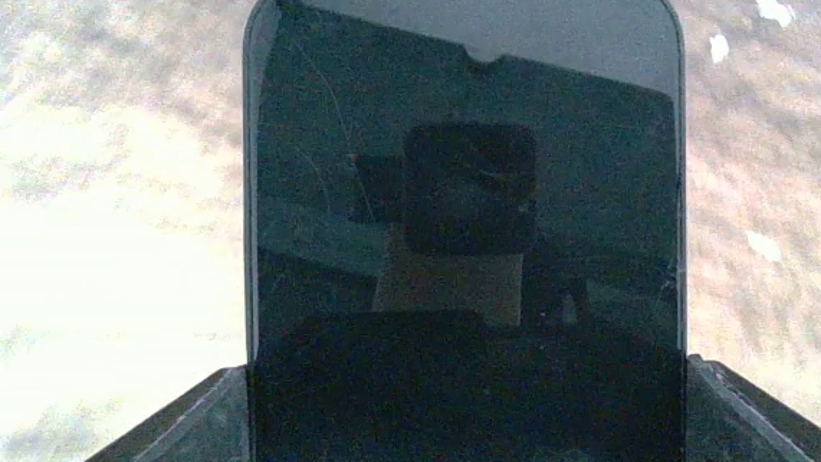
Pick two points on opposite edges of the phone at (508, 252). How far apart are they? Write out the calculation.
Actual size: about 6.9 cm
Edge pixels: (248, 252), (685, 252)
Size in pixels = 685 - 248 = 437 px
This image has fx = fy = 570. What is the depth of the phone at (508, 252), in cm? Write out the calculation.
Depth = focal length * actual size / size in pixels = 570 * 6.9 / 437 = 9.0 cm
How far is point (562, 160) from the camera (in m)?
0.089
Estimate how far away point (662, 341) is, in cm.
8.8
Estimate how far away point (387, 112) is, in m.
0.089
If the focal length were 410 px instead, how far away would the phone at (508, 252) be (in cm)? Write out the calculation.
Depth = focal length * actual size / size in pixels = 410 * 6.9 / 437 = 6.5 cm
